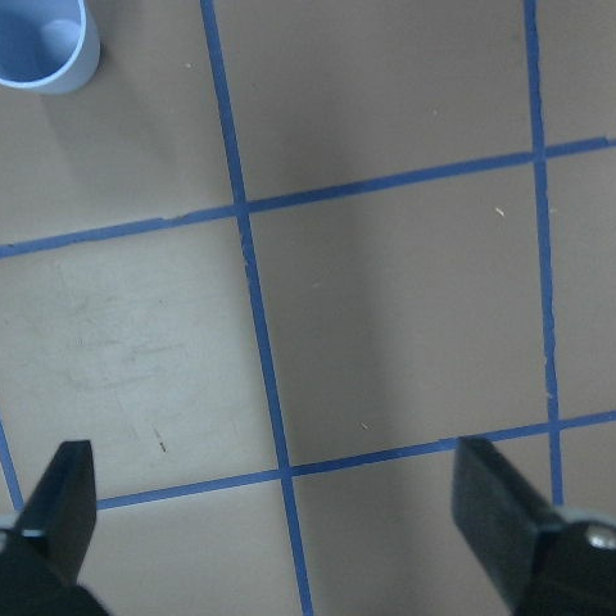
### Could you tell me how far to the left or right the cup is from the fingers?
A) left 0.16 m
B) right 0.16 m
A

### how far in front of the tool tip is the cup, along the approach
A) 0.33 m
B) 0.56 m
A

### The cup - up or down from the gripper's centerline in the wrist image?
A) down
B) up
B

